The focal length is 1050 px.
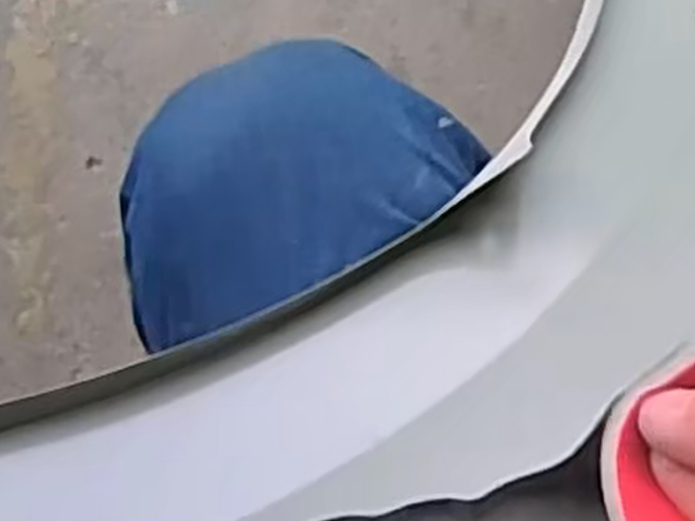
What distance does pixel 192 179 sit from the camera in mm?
380

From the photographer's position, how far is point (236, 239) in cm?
37.1

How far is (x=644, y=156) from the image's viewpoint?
393 millimetres

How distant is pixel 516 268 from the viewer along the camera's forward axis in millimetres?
367

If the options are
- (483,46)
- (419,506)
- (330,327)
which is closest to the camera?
(419,506)

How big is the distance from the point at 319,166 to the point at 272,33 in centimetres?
43.5

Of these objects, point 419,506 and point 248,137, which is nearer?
point 419,506

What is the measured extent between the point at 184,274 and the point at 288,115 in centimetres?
6.9

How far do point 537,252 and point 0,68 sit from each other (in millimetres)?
575

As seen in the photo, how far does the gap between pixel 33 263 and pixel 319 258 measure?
0.514 m

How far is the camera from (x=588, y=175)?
1.282ft

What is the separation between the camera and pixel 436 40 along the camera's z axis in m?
0.748

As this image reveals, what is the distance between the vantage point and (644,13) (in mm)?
455

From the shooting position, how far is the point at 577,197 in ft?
1.262

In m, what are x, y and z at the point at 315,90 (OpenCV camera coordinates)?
(-0.012, -0.062, 0.381)

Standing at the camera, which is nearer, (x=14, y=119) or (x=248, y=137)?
(x=248, y=137)

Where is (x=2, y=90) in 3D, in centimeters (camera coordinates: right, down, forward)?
(-25.9, -12.9, 81.8)

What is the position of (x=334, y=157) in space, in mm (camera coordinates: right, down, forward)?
(-4, -36, 373)

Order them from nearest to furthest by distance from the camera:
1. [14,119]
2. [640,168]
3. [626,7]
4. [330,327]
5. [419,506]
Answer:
[419,506] → [330,327] → [640,168] → [626,7] → [14,119]

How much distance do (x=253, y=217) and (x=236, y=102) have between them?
45 millimetres

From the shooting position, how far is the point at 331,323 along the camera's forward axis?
356 mm

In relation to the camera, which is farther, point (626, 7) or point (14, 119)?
point (14, 119)

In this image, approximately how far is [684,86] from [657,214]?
7.3 cm
